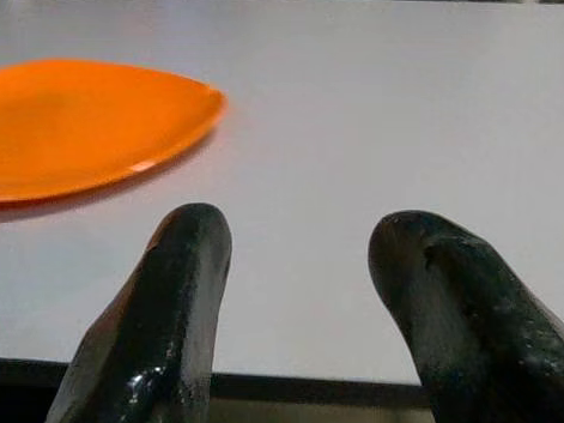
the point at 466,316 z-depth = 0.068m
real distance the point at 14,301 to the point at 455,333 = 0.185m
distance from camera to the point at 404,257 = 0.086m
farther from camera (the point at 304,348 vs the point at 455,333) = The point at 304,348
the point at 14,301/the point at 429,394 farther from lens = The point at 14,301
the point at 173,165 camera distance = 0.289m
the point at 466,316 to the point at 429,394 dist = 0.019m
